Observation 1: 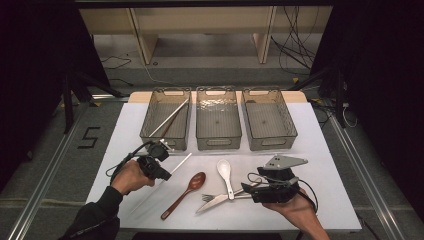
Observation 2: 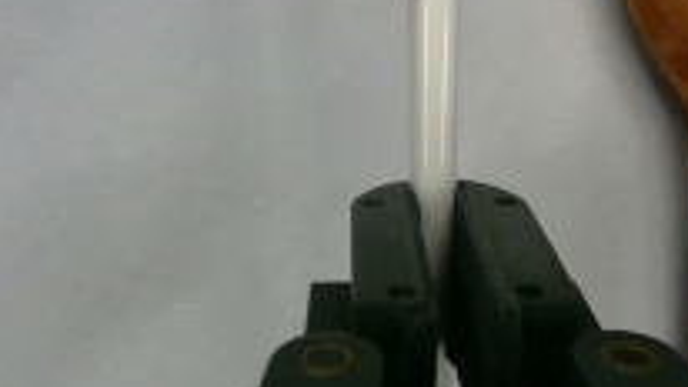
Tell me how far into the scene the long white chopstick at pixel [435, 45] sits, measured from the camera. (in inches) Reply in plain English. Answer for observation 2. The long white chopstick at pixel [435, 45] has a depth from the camera of 3.4 inches.
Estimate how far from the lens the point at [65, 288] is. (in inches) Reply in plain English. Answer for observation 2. The distance between the lens and the point at [65, 288] is 5.6 inches.
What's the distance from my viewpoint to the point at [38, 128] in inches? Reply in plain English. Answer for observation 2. The distance between the lens and the point at [38, 128] is 5.6 inches.
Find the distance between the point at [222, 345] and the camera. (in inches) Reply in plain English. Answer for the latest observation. Looking through the camera, the point at [222, 345] is about 5.7 inches away.
